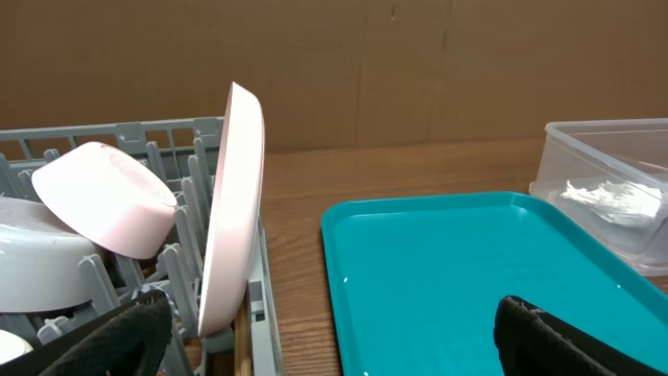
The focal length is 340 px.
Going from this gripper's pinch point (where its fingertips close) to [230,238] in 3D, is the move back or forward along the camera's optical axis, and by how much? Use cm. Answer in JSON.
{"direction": "forward", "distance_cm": 8.3}

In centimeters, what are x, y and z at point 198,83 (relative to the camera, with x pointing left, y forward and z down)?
(21.5, 53.1, -16.7)

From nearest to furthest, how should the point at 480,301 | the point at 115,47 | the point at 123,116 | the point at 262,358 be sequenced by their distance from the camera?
1. the point at 262,358
2. the point at 480,301
3. the point at 115,47
4. the point at 123,116

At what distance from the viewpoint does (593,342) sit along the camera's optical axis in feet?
0.219

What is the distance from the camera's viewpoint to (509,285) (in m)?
0.331

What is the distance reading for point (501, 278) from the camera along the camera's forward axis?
34.1 centimetres

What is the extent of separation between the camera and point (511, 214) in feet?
1.444

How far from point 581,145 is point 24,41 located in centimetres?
73.4

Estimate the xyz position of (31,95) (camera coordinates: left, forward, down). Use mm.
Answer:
(452, 500, -140)

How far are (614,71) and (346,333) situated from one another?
74.6cm

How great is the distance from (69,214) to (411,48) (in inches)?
20.36

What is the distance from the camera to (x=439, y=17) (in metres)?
0.544

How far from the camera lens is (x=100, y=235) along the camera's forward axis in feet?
0.839

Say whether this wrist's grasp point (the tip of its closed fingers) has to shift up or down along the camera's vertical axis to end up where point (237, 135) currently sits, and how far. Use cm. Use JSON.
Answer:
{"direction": "up", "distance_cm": 6.4}

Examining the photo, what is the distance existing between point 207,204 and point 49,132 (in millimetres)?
217

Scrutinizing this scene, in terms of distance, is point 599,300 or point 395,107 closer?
point 599,300

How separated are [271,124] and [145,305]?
1.726 feet

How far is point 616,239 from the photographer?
15.01 inches

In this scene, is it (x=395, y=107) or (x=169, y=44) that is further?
(x=395, y=107)

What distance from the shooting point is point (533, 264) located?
0.359 metres

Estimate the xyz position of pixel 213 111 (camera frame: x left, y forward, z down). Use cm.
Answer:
(20.1, 55.8, -12.9)

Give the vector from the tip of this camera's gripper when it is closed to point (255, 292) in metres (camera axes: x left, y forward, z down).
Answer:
(0.046, 0.102, 0.027)

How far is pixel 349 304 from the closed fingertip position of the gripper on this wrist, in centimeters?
22.4

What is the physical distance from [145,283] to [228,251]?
0.176 metres

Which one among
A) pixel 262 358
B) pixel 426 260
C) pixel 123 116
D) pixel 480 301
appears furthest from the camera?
pixel 123 116

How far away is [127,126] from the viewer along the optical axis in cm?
42.7

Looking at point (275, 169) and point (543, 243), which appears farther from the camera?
point (275, 169)
